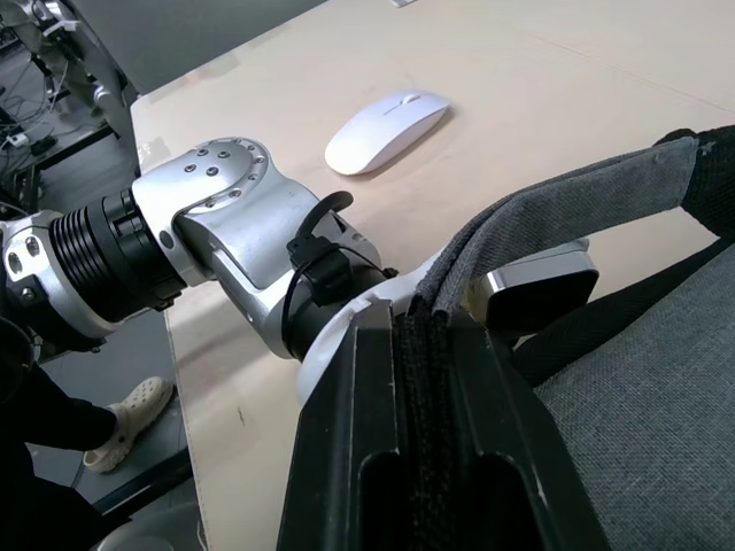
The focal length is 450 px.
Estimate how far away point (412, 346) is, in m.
0.076
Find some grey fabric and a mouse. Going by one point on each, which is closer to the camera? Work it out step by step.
Grey fabric: pixel (613, 192), depth ≈ 10.6 cm
Mouse: pixel (386, 126), depth ≈ 35.5 cm
Comparison: 10.6 < 35.5
Closer: grey fabric
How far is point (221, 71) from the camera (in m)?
0.611
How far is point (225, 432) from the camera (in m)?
0.242
